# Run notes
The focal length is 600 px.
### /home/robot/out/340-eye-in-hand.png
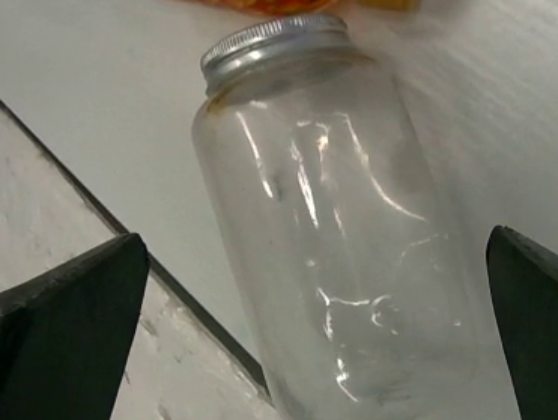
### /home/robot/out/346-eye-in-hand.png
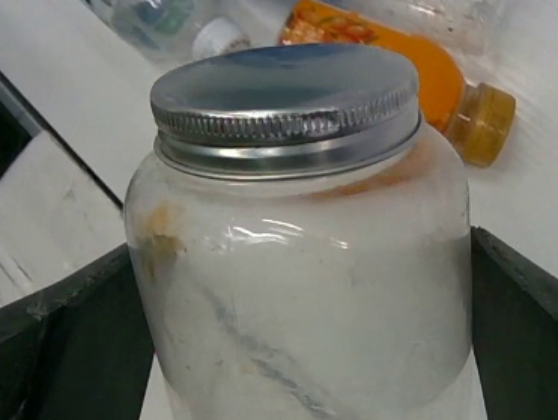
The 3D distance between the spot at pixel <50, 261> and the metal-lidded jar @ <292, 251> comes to 34.2 centimetres.
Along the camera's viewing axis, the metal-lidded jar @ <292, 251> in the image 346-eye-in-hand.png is 10.0 centimetres out.
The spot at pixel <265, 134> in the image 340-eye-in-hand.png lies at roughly 18.6 centimetres from the camera.
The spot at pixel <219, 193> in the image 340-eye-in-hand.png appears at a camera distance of 19.8 centimetres.
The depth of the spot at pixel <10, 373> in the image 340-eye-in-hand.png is 9.4 centimetres.
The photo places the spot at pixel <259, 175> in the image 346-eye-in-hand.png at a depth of 9.9 centimetres.
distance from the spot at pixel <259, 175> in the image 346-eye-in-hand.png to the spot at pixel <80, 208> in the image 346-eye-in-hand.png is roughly 32.5 centimetres
